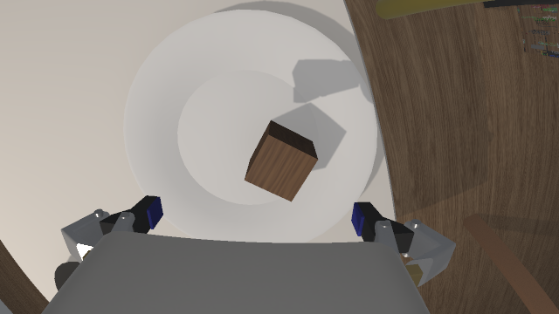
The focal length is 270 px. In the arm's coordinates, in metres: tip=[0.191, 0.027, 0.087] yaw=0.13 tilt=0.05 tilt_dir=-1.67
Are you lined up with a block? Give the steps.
Block: at (281, 161)
Where the gripper would land: (262, 163)
Error right in the image ~ 0.013 m
Error up in the image ~ 0.001 m
Image right, in the arm's axes = (cos(yaw), sin(yaw)) = (cos(0.13), sin(0.13)) = (0.992, 0.130)
Image up, in the arm's axes = (-sin(yaw), cos(yaw)) = (-0.130, 0.992)
Move = error right * image right + error up * image up = 0.013 * (0.992, 0.130) + 0.001 * (-0.130, 0.992) = (0.013, 0.003) m
Target = tip + move = (0.191, 0.027) + (0.013, 0.003) = (0.204, 0.030) m
Distance to move = sqrt(0.013**2 + 0.003**2) = 0.013 m
Lined up (within 0.02 m)? 0.013 < 0.02, so yes
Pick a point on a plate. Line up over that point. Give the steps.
Plate: at (226, 114)
Where the gripper would land: (262, 163)
Error right in the image ~ -0.030 m
Error up in the image ~ 0.024 m
Image right, in the arm's axes = (cos(yaw), sin(yaw)) = (cos(0.13), sin(0.13)) = (0.992, 0.130)
Image up, in the arm's axes = (-sin(yaw), cos(yaw)) = (-0.130, 0.992)
Move = error right * image right + error up * image up = -0.030 * (0.992, 0.130) + 0.024 * (-0.130, 0.992) = (-0.033, 0.020) m
Target = tip + move = (0.191, 0.027) + (-0.033, 0.020) = (0.158, 0.047) m
Distance to move = sqrt((-0.033)**2 + 0.020**2) = 0.039 m
Lined up before moving (within 0.02 m)? 0.039 >= 0.02, so no
